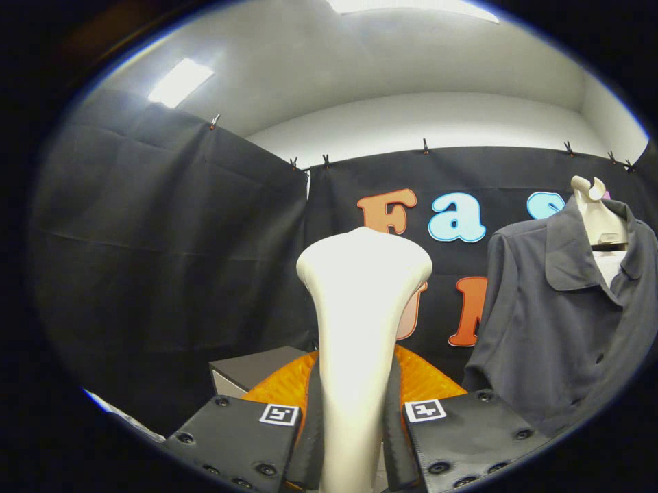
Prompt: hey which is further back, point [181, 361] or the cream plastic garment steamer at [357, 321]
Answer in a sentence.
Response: Looking at point [181, 361] and the cream plastic garment steamer at [357, 321], the one further back is point [181, 361].

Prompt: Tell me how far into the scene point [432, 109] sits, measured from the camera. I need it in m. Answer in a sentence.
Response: In this image, the depth of point [432, 109] is roughly 1.449 m.

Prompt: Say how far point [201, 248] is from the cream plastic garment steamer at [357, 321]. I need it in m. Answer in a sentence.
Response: A string stretched from point [201, 248] to the cream plastic garment steamer at [357, 321] would measure 0.743 m.

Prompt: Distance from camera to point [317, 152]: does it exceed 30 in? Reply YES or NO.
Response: YES

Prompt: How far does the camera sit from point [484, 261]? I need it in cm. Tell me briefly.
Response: The distance between the lens and point [484, 261] is 70.8 cm.

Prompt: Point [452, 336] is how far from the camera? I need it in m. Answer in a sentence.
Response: Seen from the camera, point [452, 336] lies at a depth of 0.692 m.

